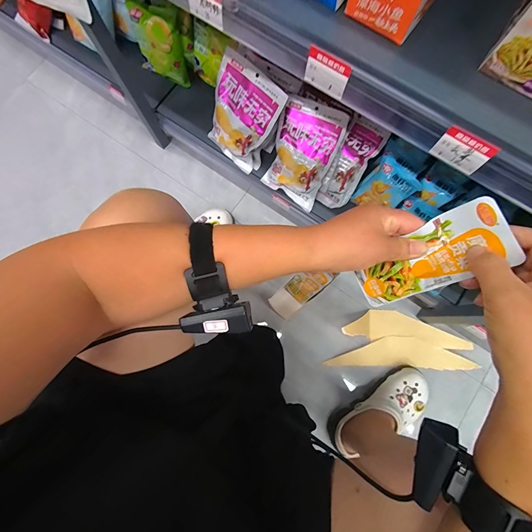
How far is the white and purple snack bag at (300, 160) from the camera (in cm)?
65.5
